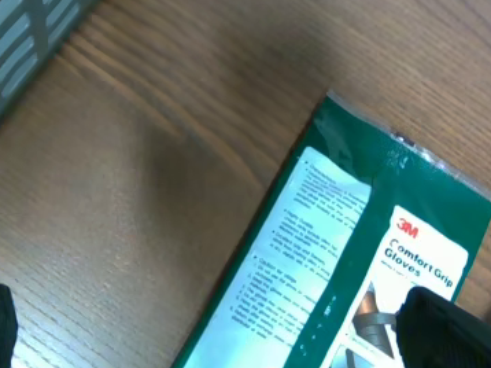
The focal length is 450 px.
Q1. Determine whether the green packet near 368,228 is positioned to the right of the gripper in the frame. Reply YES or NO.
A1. YES

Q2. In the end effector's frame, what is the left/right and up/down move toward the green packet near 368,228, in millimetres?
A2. right 104 mm, down 93 mm

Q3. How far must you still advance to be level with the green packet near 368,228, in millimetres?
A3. approx. 159 mm

